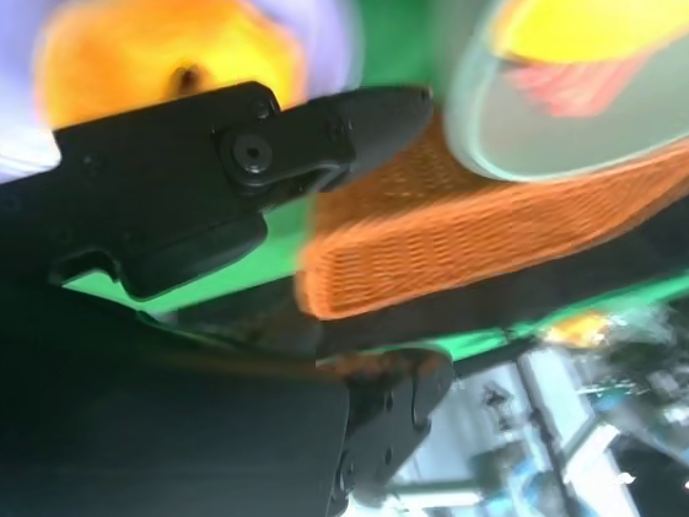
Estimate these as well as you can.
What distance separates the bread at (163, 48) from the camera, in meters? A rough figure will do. 0.18 meters
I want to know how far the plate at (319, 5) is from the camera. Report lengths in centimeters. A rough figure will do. 19 centimeters
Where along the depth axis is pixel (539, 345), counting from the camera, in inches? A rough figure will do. 44 inches
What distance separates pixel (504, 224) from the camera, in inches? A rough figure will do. 16 inches
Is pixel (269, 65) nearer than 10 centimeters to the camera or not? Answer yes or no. No
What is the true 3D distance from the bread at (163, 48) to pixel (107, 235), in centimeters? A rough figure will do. 14 centimeters
